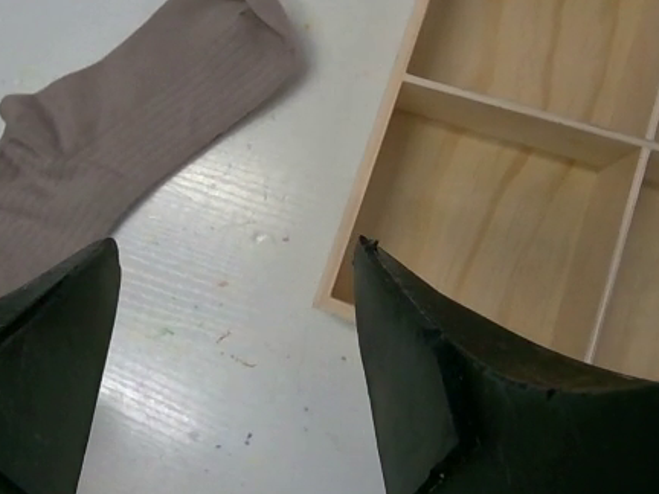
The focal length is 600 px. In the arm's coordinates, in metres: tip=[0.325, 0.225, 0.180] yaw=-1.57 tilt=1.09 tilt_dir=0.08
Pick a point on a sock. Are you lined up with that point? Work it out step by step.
Sock: pixel (121, 125)
Spot straight below the gripper: (302, 285)
Gap right in the picture ~ -0.100 m
Gap up in the picture ~ 0.089 m
Picture right, in the arm's axes = (cos(yaw), sin(yaw)) = (cos(-1.57), sin(-1.57)) = (0.001, -1.000)
Picture up, in the arm's axes = (-sin(yaw), cos(yaw)) = (1.000, 0.001)
Move = gap right * picture right + gap up * picture up = -0.100 * (0.001, -1.000) + 0.089 * (1.000, 0.001) = (0.089, 0.100) m
Target = tip + move = (0.325, 0.225) + (0.089, 0.100) = (0.414, 0.325) m
Distance to move = sqrt(0.089**2 + 0.100**2) = 0.134 m
Lined up (within 0.02 m)? 0.134 >= 0.02, so no
